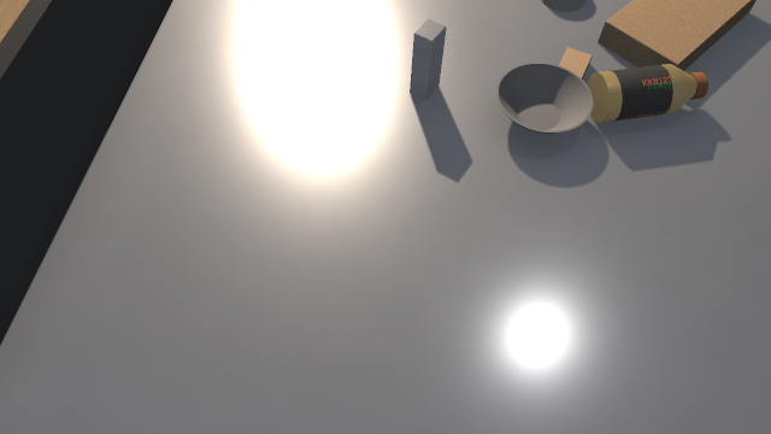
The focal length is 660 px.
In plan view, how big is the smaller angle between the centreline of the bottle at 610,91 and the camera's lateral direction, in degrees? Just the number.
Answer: 10
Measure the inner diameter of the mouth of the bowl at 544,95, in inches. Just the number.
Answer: 4.0
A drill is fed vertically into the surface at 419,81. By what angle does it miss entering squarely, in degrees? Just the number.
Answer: 90
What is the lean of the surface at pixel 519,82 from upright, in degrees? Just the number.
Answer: 43
